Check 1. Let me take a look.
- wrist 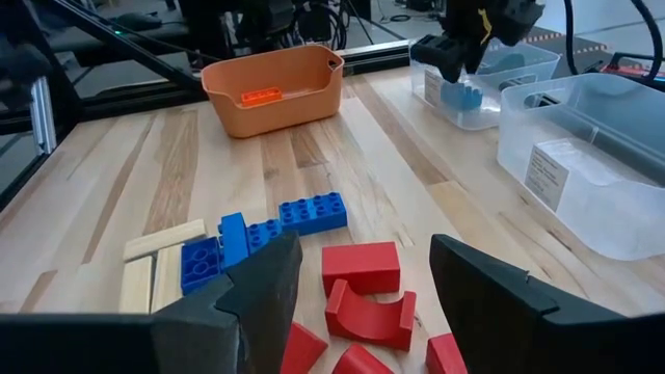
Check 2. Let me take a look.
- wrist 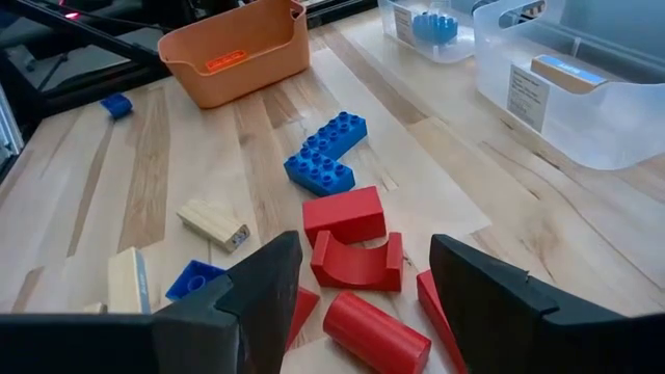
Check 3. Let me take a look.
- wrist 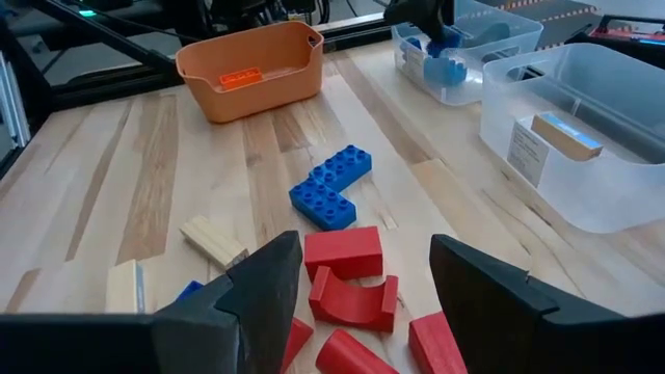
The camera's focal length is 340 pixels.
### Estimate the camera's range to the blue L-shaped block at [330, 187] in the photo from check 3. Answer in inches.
Looks like 13.6 in.

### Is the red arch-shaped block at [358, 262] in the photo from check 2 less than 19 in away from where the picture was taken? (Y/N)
Y.

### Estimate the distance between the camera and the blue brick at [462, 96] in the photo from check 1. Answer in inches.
Roughly 17.7 in.

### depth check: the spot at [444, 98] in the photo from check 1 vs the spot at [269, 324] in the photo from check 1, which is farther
The more distant is the spot at [444, 98] in the photo from check 1.

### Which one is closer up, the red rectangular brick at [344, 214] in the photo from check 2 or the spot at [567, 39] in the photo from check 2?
The red rectangular brick at [344, 214] in the photo from check 2, I think.

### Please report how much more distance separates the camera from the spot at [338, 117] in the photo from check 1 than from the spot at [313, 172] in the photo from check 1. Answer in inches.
Estimated 4.5 in.

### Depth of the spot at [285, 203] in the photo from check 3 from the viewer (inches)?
It's roughly 14.0 in from the lens.

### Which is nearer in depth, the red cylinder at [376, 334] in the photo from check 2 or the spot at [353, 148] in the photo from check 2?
That would be the red cylinder at [376, 334] in the photo from check 2.

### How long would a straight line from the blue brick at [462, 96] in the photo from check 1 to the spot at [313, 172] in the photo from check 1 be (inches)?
Estimated: 8.8 in.

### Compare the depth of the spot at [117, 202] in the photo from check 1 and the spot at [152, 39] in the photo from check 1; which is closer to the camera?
The spot at [117, 202] in the photo from check 1 is closest.

